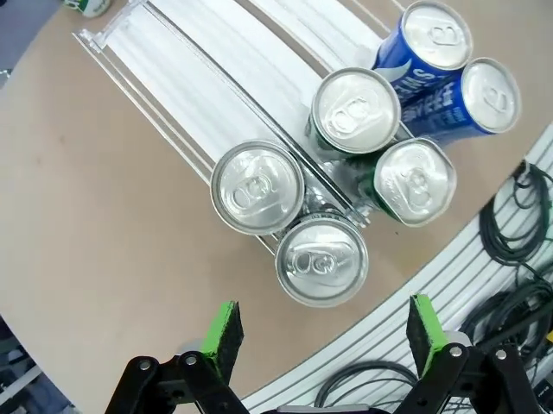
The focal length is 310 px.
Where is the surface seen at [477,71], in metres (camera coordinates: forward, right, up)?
(0.158, 0.130, 0.090)

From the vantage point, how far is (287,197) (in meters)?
0.169

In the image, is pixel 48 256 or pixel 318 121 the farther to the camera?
pixel 48 256

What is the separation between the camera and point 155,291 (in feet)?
1.135

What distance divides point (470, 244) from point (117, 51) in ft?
1.921

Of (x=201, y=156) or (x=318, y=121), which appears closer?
(x=318, y=121)

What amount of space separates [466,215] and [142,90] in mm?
390

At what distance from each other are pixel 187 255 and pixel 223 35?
0.798 feet

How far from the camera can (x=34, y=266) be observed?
0.360 meters

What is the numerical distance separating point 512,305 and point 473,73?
471 millimetres

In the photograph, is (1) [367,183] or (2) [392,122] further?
(1) [367,183]

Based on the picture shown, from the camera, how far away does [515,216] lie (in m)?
0.432

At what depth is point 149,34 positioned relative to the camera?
0.298 metres

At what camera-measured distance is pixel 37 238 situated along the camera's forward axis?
0.352 meters

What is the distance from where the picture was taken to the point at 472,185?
30.3 centimetres

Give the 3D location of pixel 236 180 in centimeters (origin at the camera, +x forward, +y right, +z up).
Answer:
(17.3, -2.2, 1.7)

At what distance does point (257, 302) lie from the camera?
338 mm
